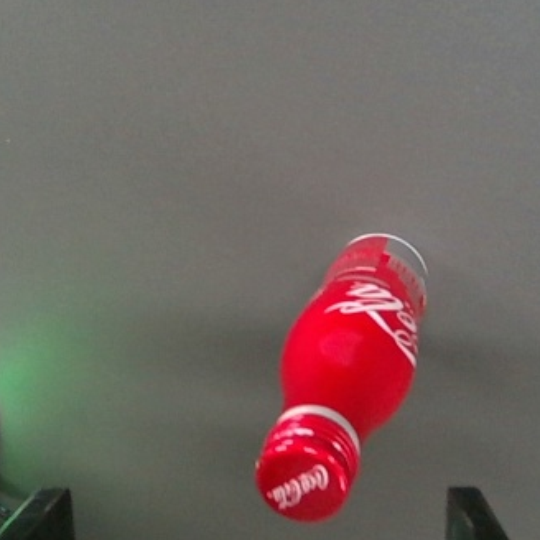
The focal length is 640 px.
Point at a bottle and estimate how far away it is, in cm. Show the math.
Position in the image: (348, 358)
Edge pixels: (283, 347), (399, 406)
Apparent size = √((399 - 283)² + (406 - 347)²) = 130 px
True size ≈ 4.6 cm
Depth = focal length · true size / apparent size = 640 · 4.6 / 130 = 22.6 cm
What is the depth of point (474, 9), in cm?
29.1
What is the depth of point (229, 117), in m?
0.333
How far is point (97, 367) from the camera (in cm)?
40.1
